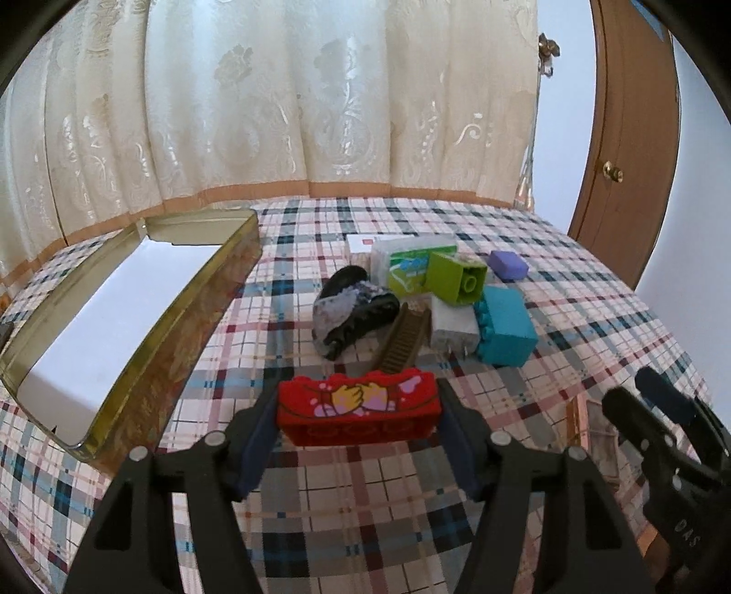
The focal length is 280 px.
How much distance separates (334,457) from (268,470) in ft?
0.12

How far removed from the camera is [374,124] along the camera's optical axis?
0.40 meters

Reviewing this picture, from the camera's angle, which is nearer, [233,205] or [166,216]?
[166,216]

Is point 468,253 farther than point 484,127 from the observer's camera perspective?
No

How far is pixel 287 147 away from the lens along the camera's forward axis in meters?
0.40

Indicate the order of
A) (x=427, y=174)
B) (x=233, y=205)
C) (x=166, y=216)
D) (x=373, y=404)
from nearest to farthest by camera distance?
(x=373, y=404) < (x=166, y=216) < (x=233, y=205) < (x=427, y=174)

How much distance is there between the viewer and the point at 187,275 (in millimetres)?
258

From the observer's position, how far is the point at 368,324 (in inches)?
7.86

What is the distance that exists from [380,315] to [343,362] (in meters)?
0.04

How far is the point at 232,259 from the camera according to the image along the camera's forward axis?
23.1 centimetres

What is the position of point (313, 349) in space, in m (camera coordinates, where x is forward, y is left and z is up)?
(0.200, 0.032, -0.027)

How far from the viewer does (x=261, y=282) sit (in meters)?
0.26

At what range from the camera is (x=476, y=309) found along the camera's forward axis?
0.21m

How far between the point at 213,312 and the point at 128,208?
1.427ft

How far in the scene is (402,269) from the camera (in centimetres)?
22.4

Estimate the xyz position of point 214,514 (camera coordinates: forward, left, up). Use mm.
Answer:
(45, 33, -46)

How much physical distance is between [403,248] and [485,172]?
0.41 meters

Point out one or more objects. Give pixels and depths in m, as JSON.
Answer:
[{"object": "brown comb", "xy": [402, 338], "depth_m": 0.193}, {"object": "green-and-white tissue pack", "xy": [402, 265], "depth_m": 0.221}, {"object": "red toy brick", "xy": [359, 408], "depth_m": 0.100}, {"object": "plaid cloth", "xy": [411, 526], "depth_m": 0.108}, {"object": "open gold tin", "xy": [137, 320], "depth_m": 0.201}, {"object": "white charger plug", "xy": [452, 327], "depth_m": 0.195}]
